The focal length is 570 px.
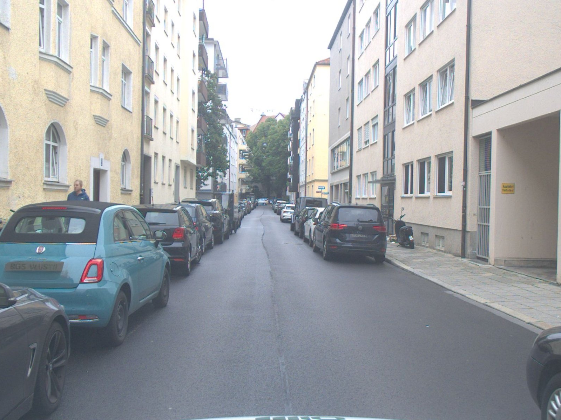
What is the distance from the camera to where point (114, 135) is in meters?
21.5

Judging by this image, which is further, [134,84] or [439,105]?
[134,84]

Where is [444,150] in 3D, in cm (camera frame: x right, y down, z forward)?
(532, -184, 1848)

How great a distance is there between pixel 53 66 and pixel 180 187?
24.8m

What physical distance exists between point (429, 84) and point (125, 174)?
1300 cm

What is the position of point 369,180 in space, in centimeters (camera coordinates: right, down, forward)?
(489, -155, 3139)

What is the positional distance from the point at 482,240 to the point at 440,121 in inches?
190

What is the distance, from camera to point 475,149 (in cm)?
1580

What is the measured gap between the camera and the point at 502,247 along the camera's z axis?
47.5ft

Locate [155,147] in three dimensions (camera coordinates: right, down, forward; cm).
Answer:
(-662, -318, 2991)

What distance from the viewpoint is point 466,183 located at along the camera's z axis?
16.2m

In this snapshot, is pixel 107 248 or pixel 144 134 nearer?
pixel 107 248

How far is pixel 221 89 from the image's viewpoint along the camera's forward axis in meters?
66.4

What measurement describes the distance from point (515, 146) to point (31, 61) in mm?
12186

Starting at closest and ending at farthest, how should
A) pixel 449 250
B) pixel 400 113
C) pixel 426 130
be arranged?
1. pixel 449 250
2. pixel 426 130
3. pixel 400 113

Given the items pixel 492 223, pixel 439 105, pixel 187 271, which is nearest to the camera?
pixel 187 271

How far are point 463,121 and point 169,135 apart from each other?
70.6 feet

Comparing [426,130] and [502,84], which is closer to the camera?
[502,84]

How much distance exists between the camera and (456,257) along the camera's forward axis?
54.4 feet

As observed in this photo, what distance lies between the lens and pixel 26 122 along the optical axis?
13403 millimetres

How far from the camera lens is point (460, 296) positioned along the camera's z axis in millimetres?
10282

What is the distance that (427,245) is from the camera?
20188 mm

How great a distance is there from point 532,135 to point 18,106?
12.5 metres
